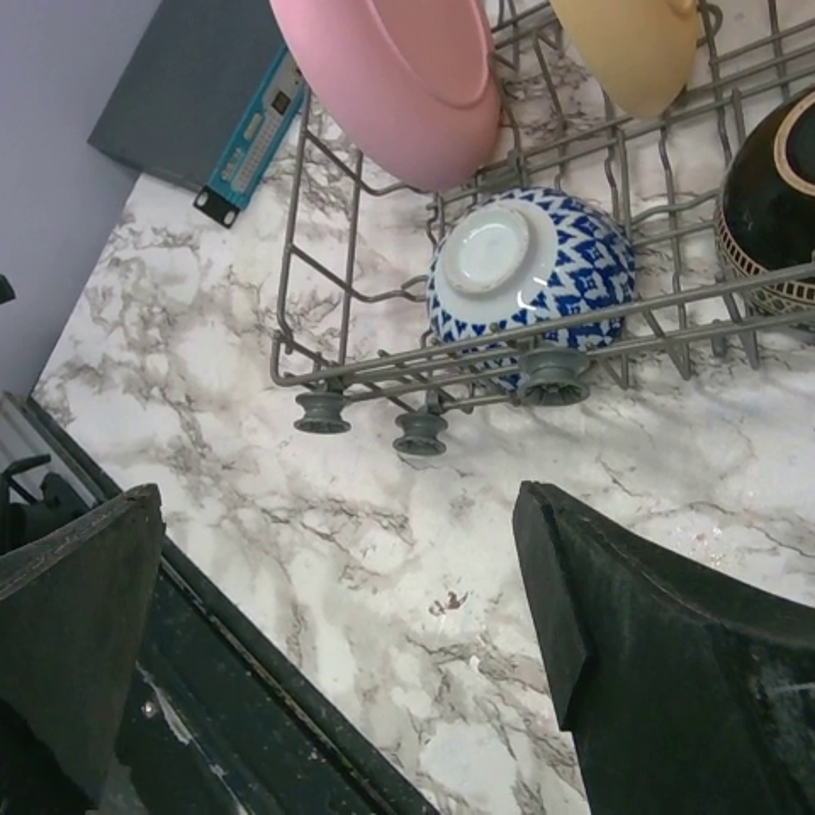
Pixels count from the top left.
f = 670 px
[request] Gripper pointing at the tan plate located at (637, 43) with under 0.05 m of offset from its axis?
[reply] nope
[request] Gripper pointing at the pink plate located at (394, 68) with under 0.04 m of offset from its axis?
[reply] yep
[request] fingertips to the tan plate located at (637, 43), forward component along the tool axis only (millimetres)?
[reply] Roughly 219 mm.
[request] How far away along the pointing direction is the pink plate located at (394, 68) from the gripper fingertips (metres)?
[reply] 0.267 m forward.
